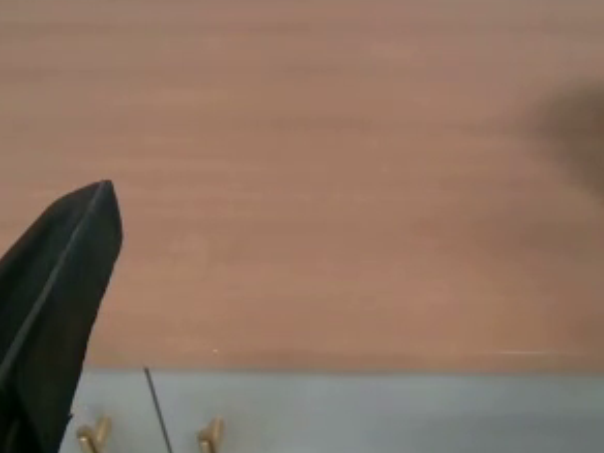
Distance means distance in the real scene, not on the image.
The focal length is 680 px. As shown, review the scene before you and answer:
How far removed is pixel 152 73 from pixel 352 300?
0.374 m

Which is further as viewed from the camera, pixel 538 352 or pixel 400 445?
pixel 400 445

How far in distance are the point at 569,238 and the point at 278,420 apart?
0.241 m

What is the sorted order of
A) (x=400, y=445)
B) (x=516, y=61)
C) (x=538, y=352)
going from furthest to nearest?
(x=516, y=61) → (x=400, y=445) → (x=538, y=352)

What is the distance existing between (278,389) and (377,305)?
8.2 cm

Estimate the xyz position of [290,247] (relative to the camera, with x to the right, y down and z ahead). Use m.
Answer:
(-0.007, 0.014, 0.475)

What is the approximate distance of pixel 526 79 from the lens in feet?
2.164

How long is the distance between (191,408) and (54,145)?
0.281 meters

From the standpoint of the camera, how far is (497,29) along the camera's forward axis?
0.754 metres

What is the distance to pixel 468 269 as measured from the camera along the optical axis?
45.0cm

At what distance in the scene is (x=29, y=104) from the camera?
64.3cm

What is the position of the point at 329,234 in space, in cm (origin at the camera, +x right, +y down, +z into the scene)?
(2.1, 0.6, 48.3)

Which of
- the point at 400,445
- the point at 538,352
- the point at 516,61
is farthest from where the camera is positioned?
the point at 516,61

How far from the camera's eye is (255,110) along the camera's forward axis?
62.1cm

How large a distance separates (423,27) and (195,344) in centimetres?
50.7

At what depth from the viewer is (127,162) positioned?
564mm

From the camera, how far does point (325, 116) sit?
61.1cm

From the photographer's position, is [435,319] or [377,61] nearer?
[435,319]

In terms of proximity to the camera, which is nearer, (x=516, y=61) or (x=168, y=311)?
(x=168, y=311)

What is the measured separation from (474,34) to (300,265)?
423 mm

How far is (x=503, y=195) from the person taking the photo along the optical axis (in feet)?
1.684

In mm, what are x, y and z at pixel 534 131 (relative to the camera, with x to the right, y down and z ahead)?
(207, -84, 583)

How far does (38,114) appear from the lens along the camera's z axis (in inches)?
24.77
